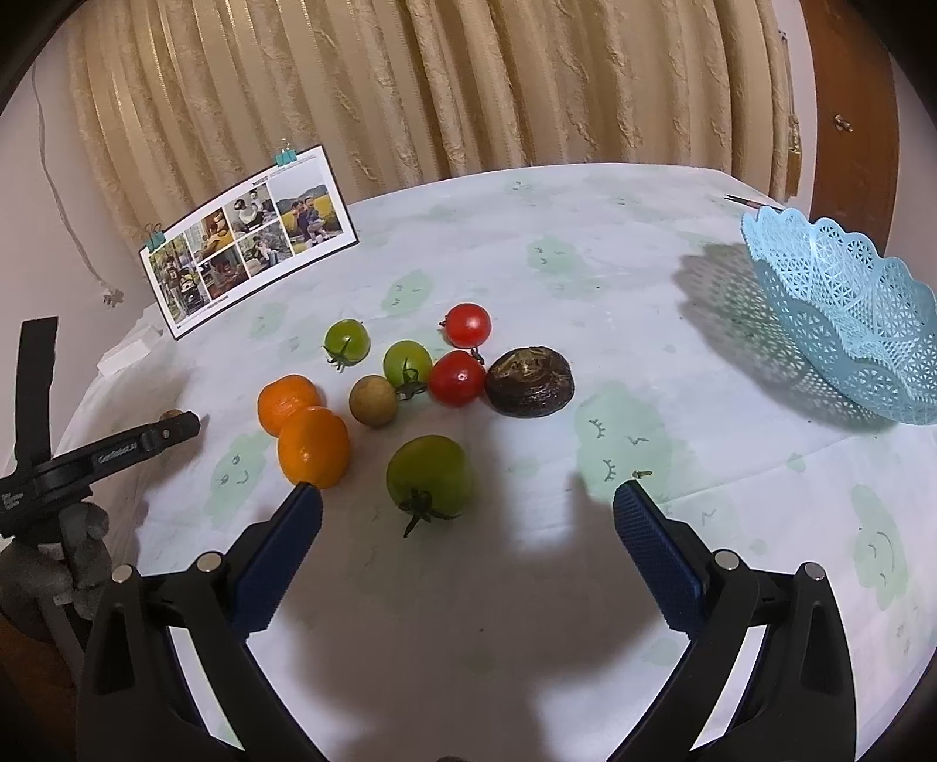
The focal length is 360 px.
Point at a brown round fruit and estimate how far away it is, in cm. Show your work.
Pixel: (372, 400)
Edge pixels: (373, 375), (373, 427)
Apparent size = 427 − 375 = 52 px
Physical size ≈ 2.7 cm
Distance from the camera = focal length × physical size / apparent size = 360 × 2.7 / 52 = 18.7 cm
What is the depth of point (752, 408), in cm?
13.9
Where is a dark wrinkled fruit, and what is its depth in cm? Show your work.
Pixel: (528, 382)
Edge pixels: (485, 387), (572, 378)
Apparent size = √((572 − 485)² + (387 − 378)²) = 87 px
Physical size ≈ 4.1 cm
Distance from the camera = focal length × physical size / apparent size = 360 × 4.1 / 87 = 17.0 cm
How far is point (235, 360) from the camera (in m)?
0.282
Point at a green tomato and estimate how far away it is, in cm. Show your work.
Pixel: (431, 472)
Edge pixels: (414, 439), (444, 519)
Apparent size = √((444 − 414)² + (519 − 439)²) = 85 px
Physical size ≈ 3.3 cm
Distance from the camera = focal length × physical size / apparent size = 360 × 3.3 / 85 = 14.0 cm
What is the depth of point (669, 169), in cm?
42.4
